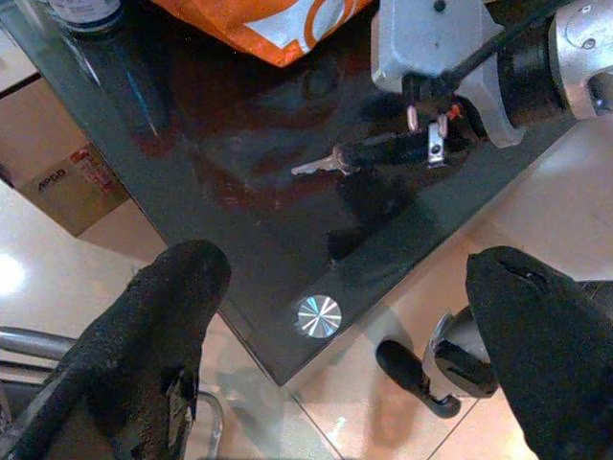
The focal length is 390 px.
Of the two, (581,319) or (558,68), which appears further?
(558,68)

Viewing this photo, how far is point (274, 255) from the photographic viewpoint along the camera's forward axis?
284mm

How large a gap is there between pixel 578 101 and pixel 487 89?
0.040 metres

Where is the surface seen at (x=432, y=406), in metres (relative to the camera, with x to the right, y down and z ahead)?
(0.239, 0.335, 0.741)

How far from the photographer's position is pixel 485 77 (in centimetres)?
18.0

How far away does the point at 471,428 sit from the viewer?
0.745 metres

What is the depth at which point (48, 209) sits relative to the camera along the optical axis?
795 mm

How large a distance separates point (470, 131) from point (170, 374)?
198mm

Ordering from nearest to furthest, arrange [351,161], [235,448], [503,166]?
[351,161], [503,166], [235,448]

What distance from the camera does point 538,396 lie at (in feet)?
0.223

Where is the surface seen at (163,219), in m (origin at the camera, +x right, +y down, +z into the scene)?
(-0.113, -0.011, 0.295)

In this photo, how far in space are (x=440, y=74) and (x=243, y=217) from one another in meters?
0.177

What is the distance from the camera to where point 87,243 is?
0.888 m

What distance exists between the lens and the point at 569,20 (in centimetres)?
16.6

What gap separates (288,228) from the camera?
0.292 meters

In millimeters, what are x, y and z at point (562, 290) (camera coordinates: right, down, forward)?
(48, 11, 73)

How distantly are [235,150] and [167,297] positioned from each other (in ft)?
0.865

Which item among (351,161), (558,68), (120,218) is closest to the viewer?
(558,68)

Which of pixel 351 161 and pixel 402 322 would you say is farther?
pixel 402 322

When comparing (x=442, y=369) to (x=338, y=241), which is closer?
(x=338, y=241)

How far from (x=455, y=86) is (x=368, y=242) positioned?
5.48 inches

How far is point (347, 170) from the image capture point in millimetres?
280

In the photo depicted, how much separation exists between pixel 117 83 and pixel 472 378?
49.3cm
